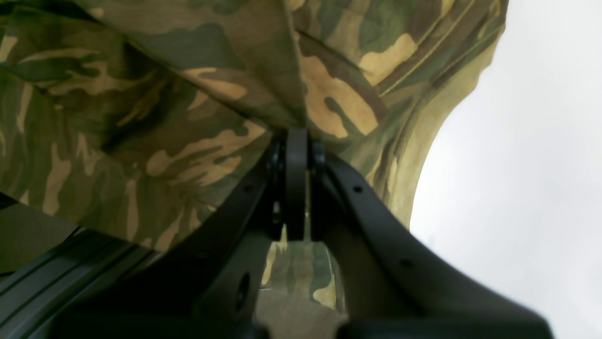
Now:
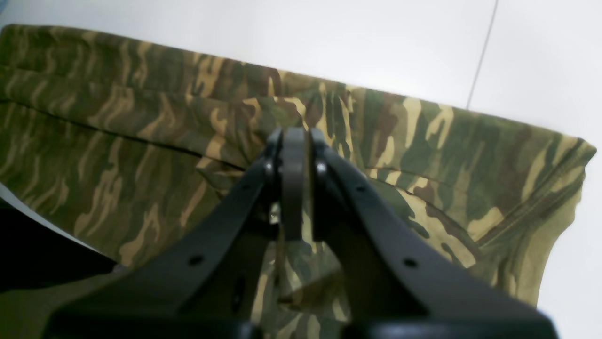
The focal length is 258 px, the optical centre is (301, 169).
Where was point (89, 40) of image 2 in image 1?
out of view
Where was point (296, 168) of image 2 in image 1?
moved
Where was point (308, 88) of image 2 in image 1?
out of view
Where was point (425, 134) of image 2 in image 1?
out of view
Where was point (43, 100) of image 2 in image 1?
out of view
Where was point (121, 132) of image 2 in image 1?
out of view
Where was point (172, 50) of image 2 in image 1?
out of view
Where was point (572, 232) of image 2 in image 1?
[473, 104]
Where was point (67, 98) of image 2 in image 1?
out of view
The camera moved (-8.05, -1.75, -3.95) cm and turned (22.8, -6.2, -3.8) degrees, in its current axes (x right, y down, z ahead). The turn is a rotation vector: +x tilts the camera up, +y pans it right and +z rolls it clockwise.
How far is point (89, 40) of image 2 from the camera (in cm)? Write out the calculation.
Match in image 1: out of view, so can't triangulate
Depth by eye ≈ 32.1 cm
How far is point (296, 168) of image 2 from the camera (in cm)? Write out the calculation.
Match in image 1: it moved, so can't triangulate
Depth by eye ≈ 9.1 cm
